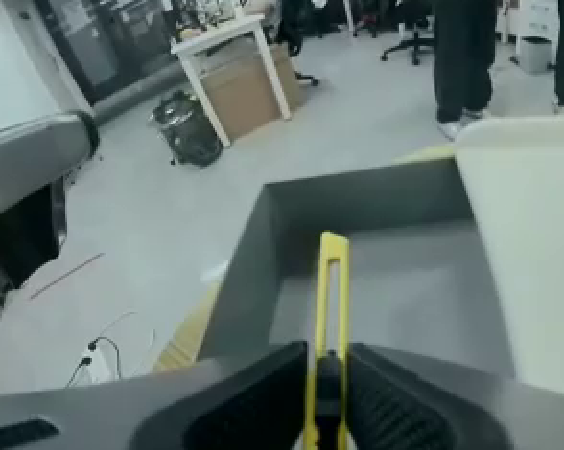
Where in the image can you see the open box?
(436, 265)

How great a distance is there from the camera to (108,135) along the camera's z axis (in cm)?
382.0

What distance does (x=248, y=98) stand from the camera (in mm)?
2050

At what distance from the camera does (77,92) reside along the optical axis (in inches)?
163.77

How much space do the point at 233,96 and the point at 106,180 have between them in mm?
1554

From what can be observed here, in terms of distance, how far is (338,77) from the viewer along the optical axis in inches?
98.79

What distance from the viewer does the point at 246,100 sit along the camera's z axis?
204.9 cm

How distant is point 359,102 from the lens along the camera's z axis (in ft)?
6.598

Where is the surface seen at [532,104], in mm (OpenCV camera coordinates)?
(1596, -777, 1340)

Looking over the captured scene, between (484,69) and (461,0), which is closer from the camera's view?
(461,0)

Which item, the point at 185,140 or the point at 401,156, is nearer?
the point at 401,156

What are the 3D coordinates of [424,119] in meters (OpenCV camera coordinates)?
(0.885, -0.664, 1.591)

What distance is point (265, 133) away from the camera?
83.92 inches

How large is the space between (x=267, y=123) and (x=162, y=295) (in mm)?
1491

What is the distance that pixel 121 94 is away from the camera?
4580 millimetres

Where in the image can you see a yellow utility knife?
(329, 303)

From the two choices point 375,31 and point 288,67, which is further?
point 375,31

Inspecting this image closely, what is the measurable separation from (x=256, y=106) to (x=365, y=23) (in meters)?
2.951

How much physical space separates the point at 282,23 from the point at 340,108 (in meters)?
0.909
